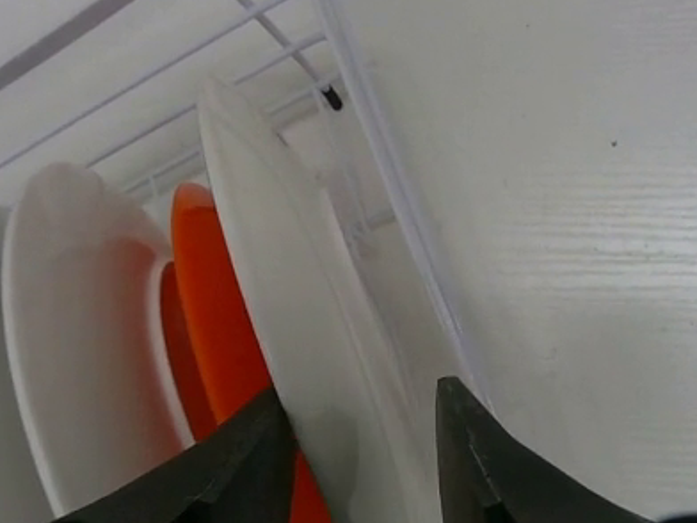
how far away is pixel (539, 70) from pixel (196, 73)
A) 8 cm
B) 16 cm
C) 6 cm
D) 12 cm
B
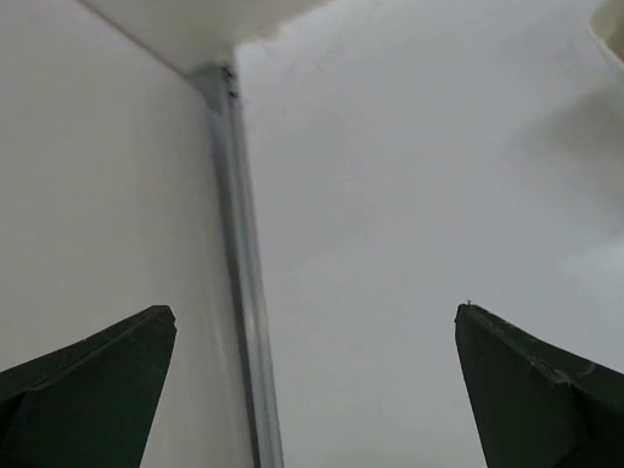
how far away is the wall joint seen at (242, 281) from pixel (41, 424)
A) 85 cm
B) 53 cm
B
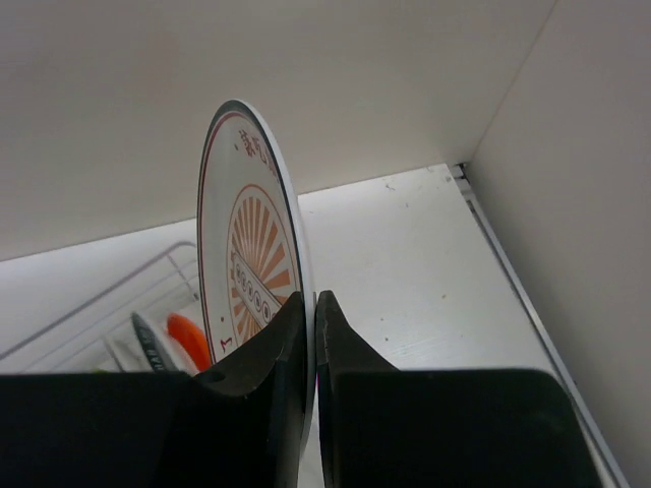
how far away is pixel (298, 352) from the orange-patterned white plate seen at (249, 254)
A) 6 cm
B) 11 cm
B
